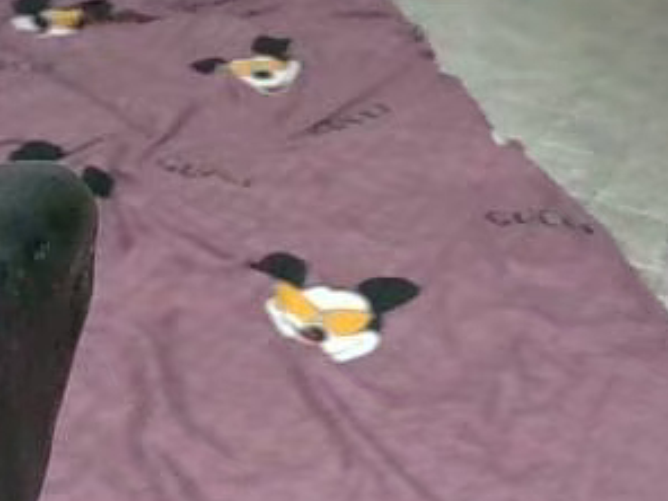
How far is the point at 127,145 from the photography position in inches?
35.15

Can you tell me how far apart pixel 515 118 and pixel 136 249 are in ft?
1.613

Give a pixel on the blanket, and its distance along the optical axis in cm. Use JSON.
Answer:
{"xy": [278, 308], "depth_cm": 69.9}

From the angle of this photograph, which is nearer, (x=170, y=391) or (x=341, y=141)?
(x=170, y=391)

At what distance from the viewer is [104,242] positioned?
761 mm

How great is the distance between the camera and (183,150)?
89.3cm

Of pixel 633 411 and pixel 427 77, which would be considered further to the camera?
pixel 427 77

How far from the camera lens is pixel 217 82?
101.2cm

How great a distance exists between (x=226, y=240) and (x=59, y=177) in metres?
0.680

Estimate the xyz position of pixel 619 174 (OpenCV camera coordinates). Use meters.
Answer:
(0.291, -0.078, 0.939)

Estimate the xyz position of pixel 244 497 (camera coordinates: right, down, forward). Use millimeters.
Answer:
(-52, 142, 550)

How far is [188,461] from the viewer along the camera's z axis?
570mm

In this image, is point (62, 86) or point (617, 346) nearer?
point (617, 346)

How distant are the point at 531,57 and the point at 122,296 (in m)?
0.715

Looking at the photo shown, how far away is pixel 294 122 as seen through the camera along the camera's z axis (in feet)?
3.104

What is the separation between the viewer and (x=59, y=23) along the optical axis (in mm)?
1111

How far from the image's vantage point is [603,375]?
2.117 ft

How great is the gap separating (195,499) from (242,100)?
530 millimetres
